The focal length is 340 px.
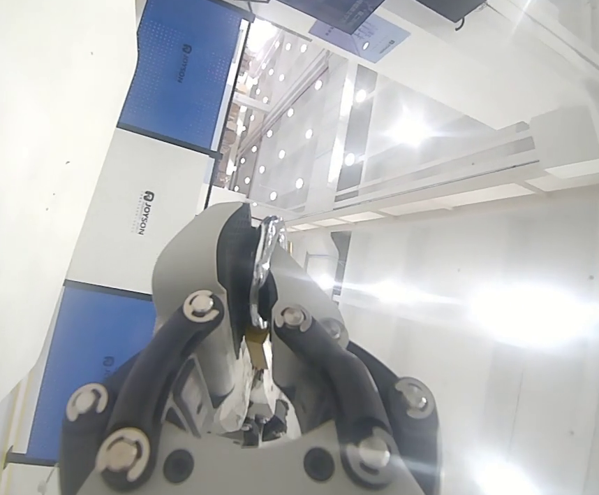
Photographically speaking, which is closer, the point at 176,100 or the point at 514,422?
the point at 176,100

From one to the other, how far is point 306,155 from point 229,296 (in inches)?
235.42

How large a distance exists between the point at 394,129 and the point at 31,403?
5.16 meters

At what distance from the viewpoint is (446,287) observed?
4489 millimetres

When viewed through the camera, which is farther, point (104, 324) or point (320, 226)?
point (320, 226)

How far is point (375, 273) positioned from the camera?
4.96 meters

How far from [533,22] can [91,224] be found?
4303mm

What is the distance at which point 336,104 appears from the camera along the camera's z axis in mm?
5312

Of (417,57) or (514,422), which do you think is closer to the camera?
(417,57)

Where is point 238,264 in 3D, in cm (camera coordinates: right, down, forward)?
(-2.1, 0.6, 11.5)

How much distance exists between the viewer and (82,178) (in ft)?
1.51

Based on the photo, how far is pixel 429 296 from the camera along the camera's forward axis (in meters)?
4.55

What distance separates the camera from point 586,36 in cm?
323.1

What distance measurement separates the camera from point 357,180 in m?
5.24

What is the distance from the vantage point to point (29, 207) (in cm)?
29.3

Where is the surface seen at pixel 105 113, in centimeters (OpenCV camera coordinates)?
(-30.0, -20.8, 47.6)

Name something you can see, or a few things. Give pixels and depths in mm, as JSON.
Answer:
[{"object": "white wall panel", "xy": [146, 208], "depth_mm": 2717}]

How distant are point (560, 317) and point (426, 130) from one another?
8.992ft
